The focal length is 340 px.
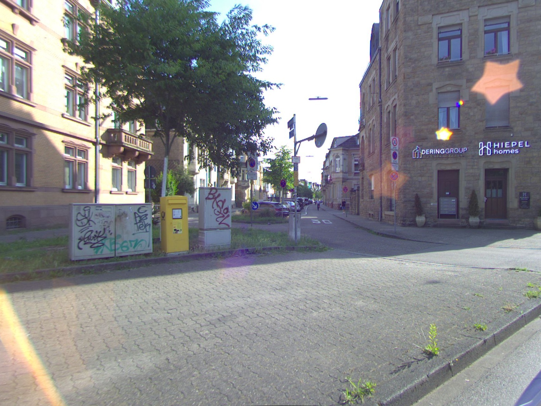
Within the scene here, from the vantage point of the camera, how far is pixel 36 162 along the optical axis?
52.3 ft

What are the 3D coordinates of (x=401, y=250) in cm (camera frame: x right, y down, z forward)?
(394, 137, 994)

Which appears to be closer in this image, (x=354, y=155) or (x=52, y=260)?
(x=52, y=260)

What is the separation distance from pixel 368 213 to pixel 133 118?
22184 millimetres

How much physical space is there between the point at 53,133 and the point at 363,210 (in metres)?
23.2

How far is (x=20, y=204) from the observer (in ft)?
49.4

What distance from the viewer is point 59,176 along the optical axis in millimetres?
17426

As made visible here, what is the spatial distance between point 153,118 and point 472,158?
15.8 m

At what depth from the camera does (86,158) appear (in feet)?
64.4

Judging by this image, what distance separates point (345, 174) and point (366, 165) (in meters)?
24.0

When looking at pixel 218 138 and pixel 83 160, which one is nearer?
pixel 218 138

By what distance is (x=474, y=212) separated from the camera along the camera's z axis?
54.8ft

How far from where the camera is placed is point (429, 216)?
1799cm

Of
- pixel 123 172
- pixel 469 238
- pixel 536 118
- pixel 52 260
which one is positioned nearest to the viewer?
pixel 52 260

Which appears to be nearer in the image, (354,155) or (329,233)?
(329,233)

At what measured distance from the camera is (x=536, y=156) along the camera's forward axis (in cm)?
1596

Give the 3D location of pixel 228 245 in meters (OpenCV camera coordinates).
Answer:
(-1.04, 1.01, 8.37)

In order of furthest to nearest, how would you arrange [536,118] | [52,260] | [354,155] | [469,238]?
[354,155]
[536,118]
[469,238]
[52,260]

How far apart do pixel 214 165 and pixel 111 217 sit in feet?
22.9

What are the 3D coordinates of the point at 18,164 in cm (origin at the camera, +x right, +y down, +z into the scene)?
(-1176, -172, 1623)

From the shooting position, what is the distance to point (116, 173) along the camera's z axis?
75.2ft

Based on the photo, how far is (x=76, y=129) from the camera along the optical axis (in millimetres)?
18687

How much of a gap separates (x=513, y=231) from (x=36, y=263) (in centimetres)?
1748
